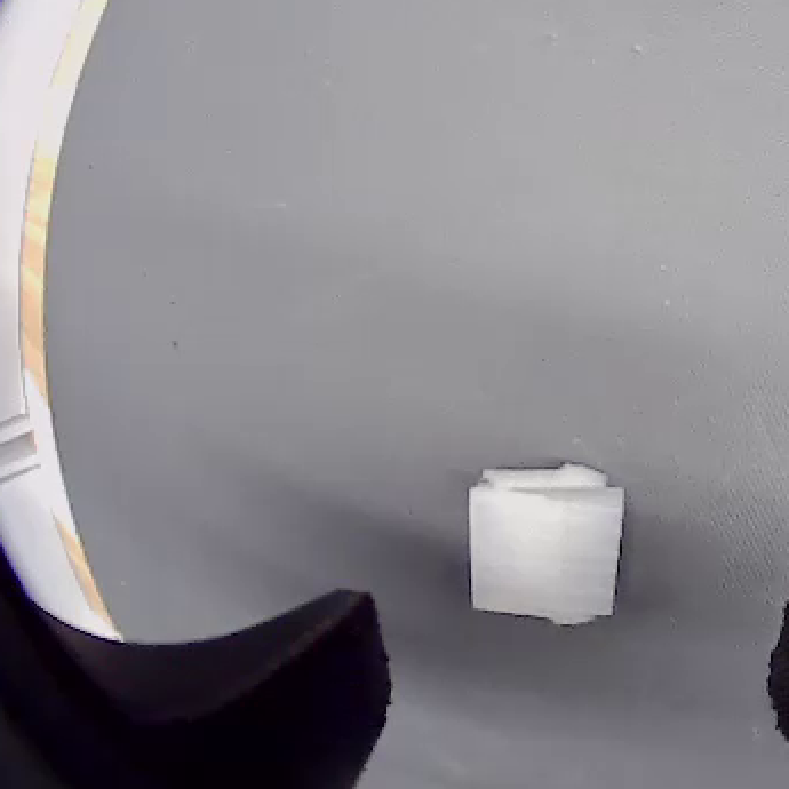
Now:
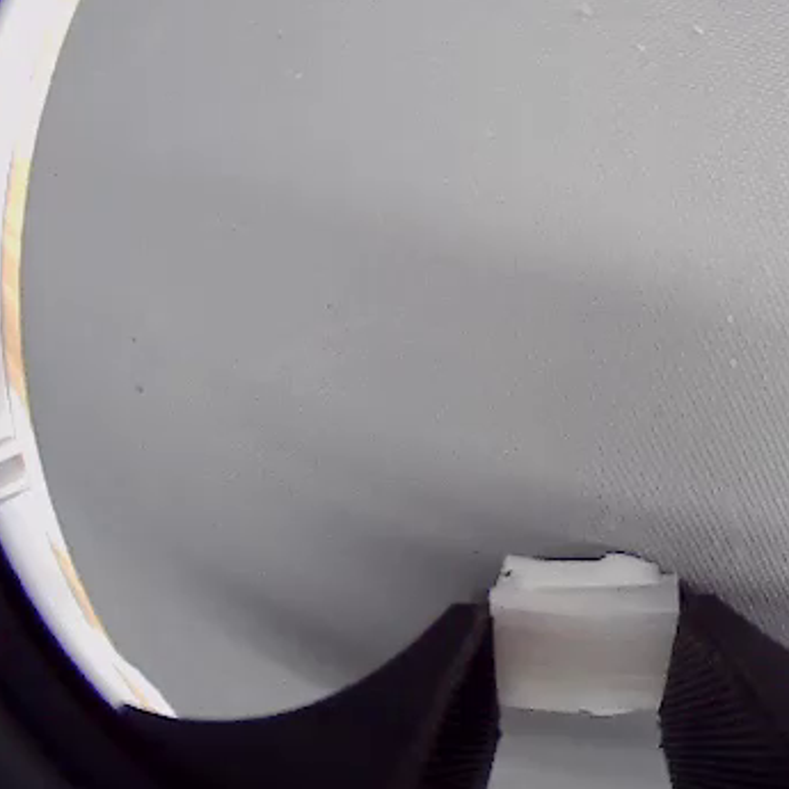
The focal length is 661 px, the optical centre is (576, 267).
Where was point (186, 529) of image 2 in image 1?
[208, 474]
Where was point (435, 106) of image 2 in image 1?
[439, 110]
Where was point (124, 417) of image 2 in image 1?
[156, 375]
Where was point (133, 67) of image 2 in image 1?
[173, 71]
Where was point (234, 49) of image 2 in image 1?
[271, 61]
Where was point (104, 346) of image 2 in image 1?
[139, 313]
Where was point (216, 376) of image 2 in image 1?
[250, 328]
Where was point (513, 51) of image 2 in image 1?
[498, 69]
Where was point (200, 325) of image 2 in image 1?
[238, 287]
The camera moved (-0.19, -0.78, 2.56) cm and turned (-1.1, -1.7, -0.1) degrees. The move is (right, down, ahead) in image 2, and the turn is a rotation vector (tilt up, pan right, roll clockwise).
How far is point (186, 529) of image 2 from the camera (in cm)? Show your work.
Same point in image 1: (208, 474)
Lens distortion: too large to triangulate
Estimated depth ~ 9.0 cm
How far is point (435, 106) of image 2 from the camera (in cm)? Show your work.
Same point in image 1: (439, 110)
Lens distortion: too large to triangulate
Estimated depth ~ 8.0 cm
